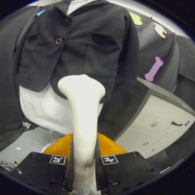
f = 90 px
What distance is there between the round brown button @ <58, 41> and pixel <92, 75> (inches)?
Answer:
Roughly 6.5 inches.
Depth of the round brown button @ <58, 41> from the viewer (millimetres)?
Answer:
Roughly 188 millimetres.
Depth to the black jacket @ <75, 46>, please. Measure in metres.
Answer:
Roughly 0.199 metres.
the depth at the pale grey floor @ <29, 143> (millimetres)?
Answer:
Roughly 710 millimetres.
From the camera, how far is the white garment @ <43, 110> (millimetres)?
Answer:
Roughly 262 millimetres.
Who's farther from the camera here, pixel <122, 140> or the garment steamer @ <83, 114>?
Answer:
Pixel <122, 140>.
